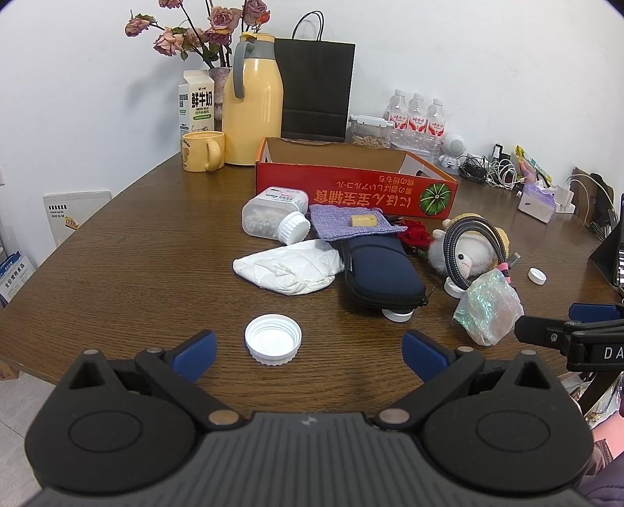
How much distance separates the camera from pixel (147, 367)? Give it in centimeters. Round it. Spell it out. -> eight centimetres
Say the depth of pixel (532, 246). Give it in centimeters. Round it. Spell it out. -> forty-three centimetres
Depth-wise, pixel (171, 317) or pixel (486, 385): which comes first? -> pixel (486, 385)
Tell me the distance between the camera and pixel (381, 318). Give it in centimeters. Round it. Spell it out. -> twenty-five centimetres
How far from the camera would you say pixel (472, 312) is? Give it in centimeters. Round it. Spell it out. -> twenty-two centimetres
I need the actual distance from pixel (381, 318) to pixel (171, 317), not the on-screen one. Give it in centimeters. Round it. Spell it out. -> nineteen centimetres
How far does the camera sit from pixel (112, 259)? Give it in centimeters. Round it. Spell it out. -> twenty-nine centimetres
